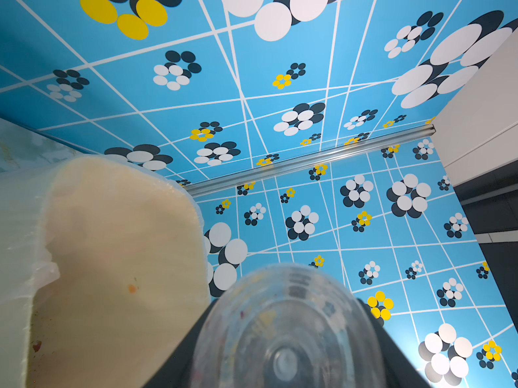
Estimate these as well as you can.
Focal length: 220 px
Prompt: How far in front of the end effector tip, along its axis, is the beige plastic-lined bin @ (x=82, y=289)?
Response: 14.5 cm

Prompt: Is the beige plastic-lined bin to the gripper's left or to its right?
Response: Left

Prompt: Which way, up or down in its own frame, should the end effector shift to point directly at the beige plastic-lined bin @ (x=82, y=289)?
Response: Down

